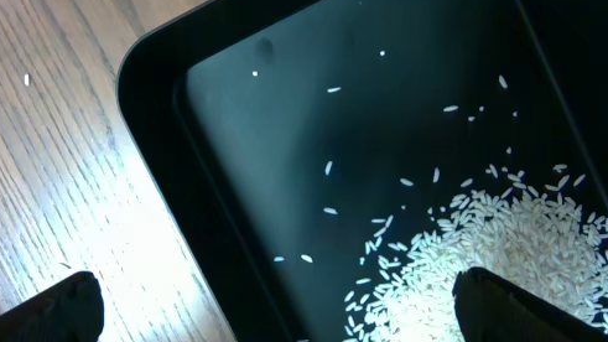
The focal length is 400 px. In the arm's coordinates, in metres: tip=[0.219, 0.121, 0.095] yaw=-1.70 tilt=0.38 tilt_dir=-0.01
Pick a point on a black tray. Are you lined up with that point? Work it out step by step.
Black tray: pixel (486, 1)
Where the gripper would land: (284, 202)
Offset right in the image ≈ 0.091 m
Offset up in the image ≈ 0.094 m
Image right, in the arm's axes = (cos(yaw), sin(yaw)) = (cos(-1.70), sin(-1.70)) = (-0.129, -0.992)
Image up, in the arm's axes = (-sin(yaw), cos(yaw)) = (0.992, -0.129)
Move = offset right × image right + offset up × image up = 0.091 × (-0.129, -0.992) + 0.094 × (0.992, -0.129) = (0.082, -0.102) m
New position = tip + move = (0.219, 0.121) + (0.082, -0.102) = (0.301, 0.019) m
Length of the move = √(0.082² + (-0.102)²) = 0.131 m
Lined up (within 0.02 m)? 0.131 ≥ 0.02, so no
